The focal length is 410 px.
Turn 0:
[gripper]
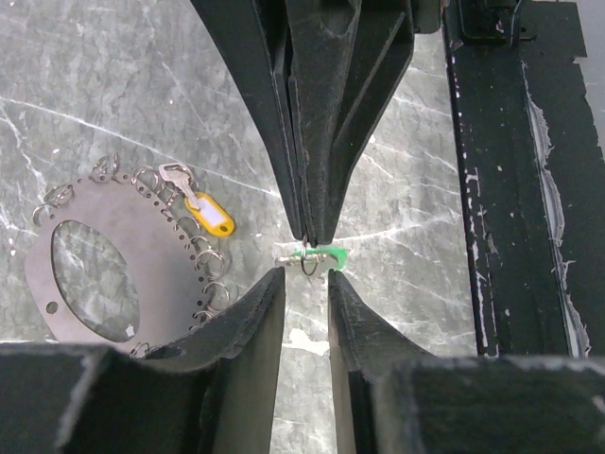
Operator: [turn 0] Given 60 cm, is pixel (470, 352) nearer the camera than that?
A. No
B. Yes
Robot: B
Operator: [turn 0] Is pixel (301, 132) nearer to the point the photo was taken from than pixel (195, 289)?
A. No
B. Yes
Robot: B
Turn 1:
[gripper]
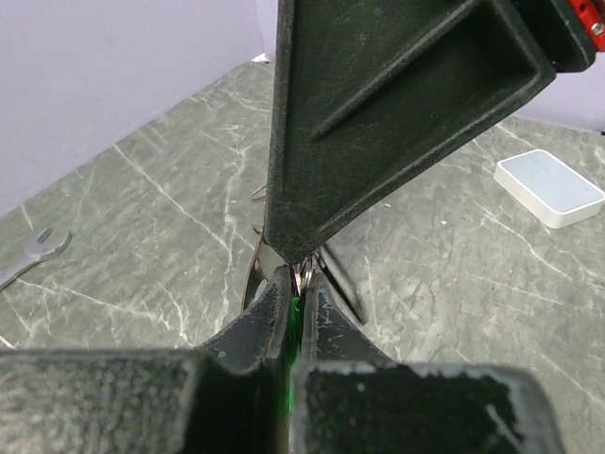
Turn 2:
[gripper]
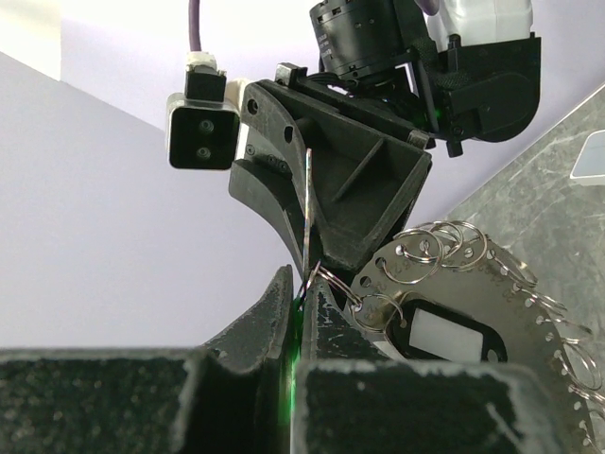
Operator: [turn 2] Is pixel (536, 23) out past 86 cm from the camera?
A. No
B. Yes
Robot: A
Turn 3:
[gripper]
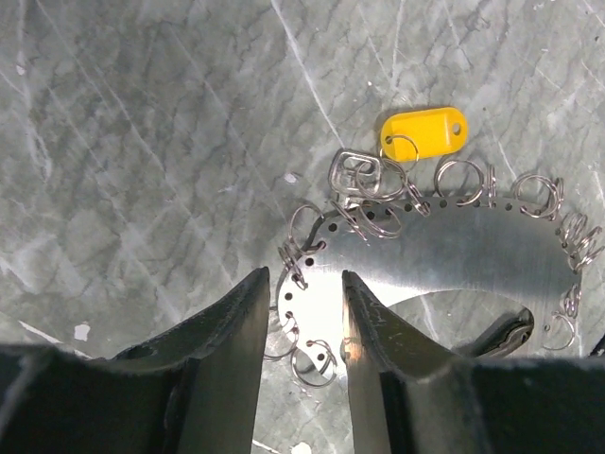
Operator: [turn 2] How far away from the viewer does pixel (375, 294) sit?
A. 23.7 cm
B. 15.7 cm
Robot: B
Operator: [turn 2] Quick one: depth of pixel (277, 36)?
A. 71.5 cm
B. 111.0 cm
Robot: A
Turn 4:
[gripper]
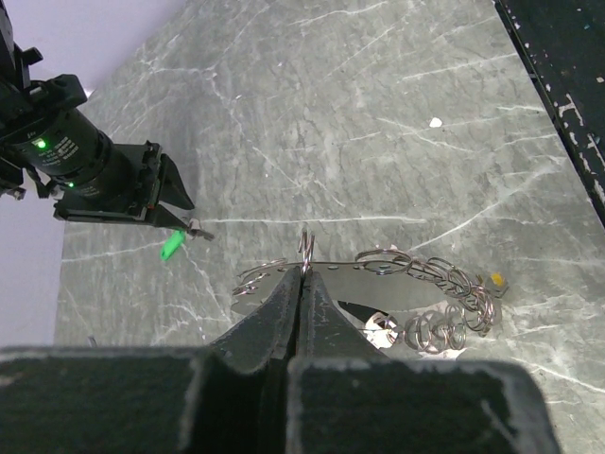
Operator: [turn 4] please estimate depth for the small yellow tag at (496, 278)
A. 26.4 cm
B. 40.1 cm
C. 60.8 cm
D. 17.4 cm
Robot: A
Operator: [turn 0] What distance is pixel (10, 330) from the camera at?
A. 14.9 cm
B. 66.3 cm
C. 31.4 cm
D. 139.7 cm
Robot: C
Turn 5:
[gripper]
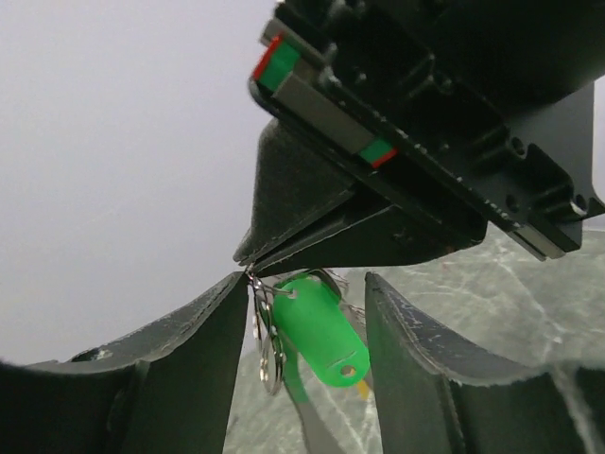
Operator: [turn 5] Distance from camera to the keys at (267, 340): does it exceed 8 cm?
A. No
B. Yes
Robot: B
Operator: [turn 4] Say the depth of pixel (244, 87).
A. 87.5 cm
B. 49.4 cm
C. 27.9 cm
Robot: B
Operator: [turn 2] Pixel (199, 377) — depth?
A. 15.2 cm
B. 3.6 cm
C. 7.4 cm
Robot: B
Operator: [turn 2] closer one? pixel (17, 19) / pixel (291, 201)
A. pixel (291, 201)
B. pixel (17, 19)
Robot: A
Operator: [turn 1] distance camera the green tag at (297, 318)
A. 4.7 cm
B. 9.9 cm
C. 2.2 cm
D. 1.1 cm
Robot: B
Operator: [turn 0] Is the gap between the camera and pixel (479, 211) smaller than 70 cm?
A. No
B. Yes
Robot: B
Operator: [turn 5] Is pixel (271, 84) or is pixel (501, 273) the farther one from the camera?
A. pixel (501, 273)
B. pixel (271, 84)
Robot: A
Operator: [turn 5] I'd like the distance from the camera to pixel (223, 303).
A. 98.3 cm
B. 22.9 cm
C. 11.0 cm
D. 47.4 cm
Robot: C
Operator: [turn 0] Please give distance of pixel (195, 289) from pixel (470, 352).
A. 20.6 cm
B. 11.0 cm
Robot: A
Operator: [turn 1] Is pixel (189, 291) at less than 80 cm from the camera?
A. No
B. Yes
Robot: B
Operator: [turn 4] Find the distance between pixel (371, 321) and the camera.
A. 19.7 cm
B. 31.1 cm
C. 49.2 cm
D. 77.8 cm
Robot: B
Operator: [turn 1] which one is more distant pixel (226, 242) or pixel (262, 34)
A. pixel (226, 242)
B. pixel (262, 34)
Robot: B
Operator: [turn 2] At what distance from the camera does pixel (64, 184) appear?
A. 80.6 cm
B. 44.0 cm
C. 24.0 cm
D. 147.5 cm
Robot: A
